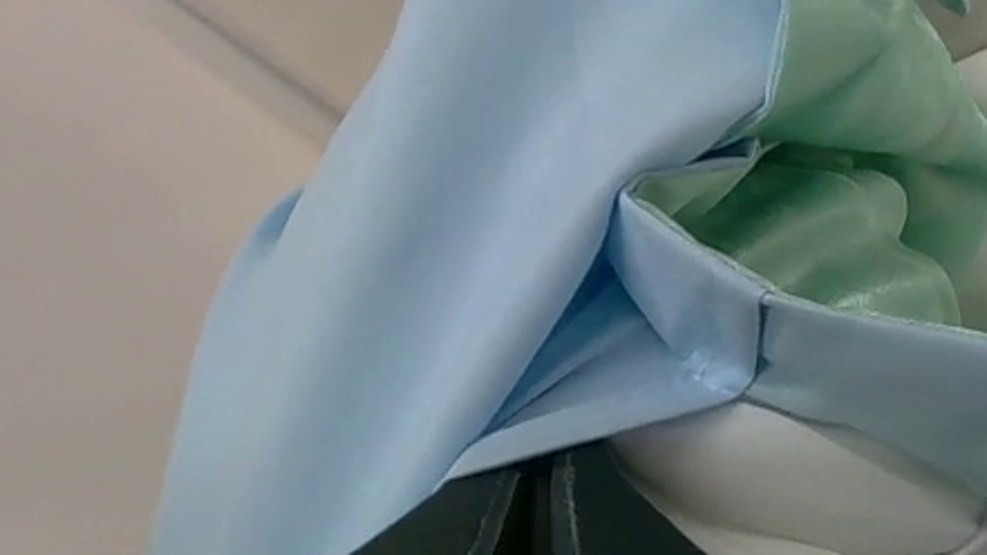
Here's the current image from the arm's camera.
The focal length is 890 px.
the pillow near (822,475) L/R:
right
